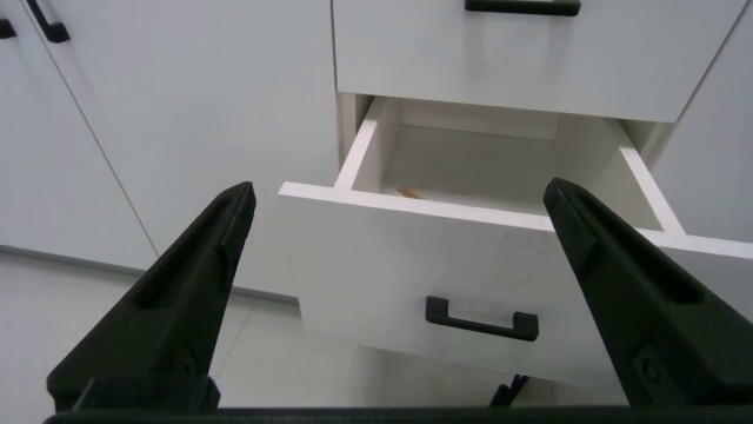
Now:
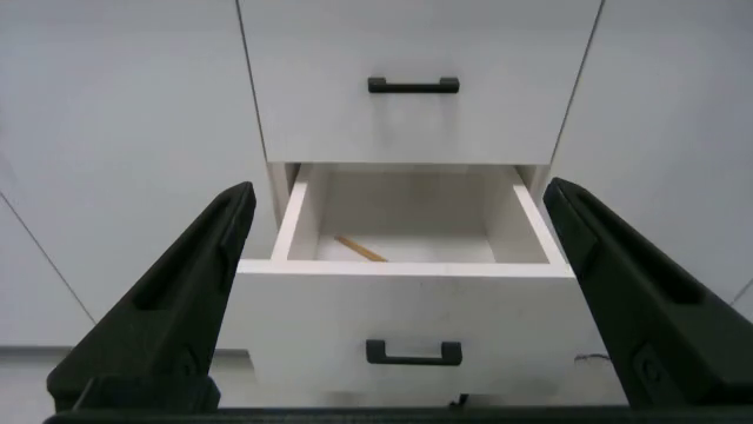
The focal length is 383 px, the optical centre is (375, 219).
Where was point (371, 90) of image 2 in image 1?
[467, 7]
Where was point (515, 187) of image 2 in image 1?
[623, 150]
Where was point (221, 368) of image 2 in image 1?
[269, 310]
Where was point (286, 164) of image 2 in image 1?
[357, 97]
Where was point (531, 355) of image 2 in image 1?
hidden
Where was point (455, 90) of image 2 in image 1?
[574, 11]
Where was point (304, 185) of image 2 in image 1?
[373, 124]
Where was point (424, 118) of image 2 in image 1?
[525, 50]
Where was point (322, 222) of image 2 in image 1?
[386, 171]
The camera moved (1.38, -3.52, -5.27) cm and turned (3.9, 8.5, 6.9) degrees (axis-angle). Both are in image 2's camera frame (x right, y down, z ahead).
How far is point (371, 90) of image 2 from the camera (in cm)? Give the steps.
Match in image 1: (467, 7)
Lens distortion: small
With the camera's turn undone = (467, 7) rotated by (-3.9, -8.5, -6.9) degrees = (384, 38)
Parallax in y = 38 - 90 = -52 px
Pixels from centre = 38 - 219 = -181 px
Depth = (focal length * move down - pixels from centre * move ahead) / parallax = (383 * (-3.52) - (-181) * (-5.27)) / (-52) = (-1348.16 - 953.87) / (-52) = -2302.03 / (-52) = 44.3 cm
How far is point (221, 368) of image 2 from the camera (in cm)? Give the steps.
Match in image 1: (269, 310)
Lens distortion: small
With the camera's turn undone = (269, 310) rotated by (-3.9, -8.5, -6.9) degrees = (216, 360)
Parallax in y = 360 - 368 = -8 px, too small to triangulate
Estimated depth: about 82.0 cm
